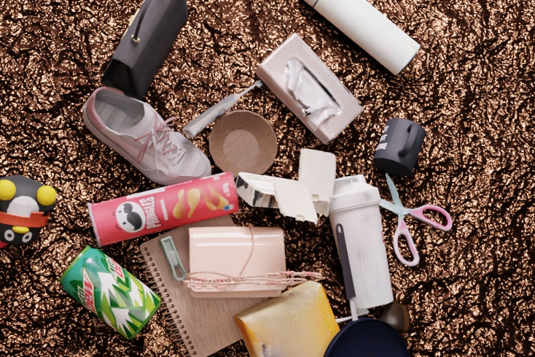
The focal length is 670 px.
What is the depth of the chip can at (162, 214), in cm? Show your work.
Opposite edges: (92, 224), (236, 191)
True span across the line of sight ≈ 23.7 cm
Span in pixels = √((236 − 92)² + (224 − 191)²) = 148 px
Depth = focal length × true span / span in pixels = 670 × 23.7 / 148 = 107.3 cm
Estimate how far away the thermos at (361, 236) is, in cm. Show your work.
Opposite edges: (348, 176), (366, 313)
True span across the line of sight ≈ 23.5 cm
Span in pixels = √((366 − 348)² + (313 − 176)²) = 138 px
Depth = focal length × true span / span in pixels = 670 × 23.5 / 138 = 114.1 cm
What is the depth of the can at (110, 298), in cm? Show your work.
Opposite edges: (72, 262), (148, 322)
True span across the line of sight ≈ 15.1 cm
Span in pixels = √((148 − 72)² + (322 − 262)²) = 97 px
Depth = focal length × true span / span in pixels = 670 × 15.1 / 97 = 104.3 cm
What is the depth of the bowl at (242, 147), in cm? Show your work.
Opposite edges: (209, 142), (277, 143)
True span across the line of sight ≈ 11.5 cm
Span in pixels = √((277 − 209)² + (143 − 142)²) = 68 px
Depth = focal length × true span / span in pixels = 670 × 11.5 / 68 = 113.3 cm
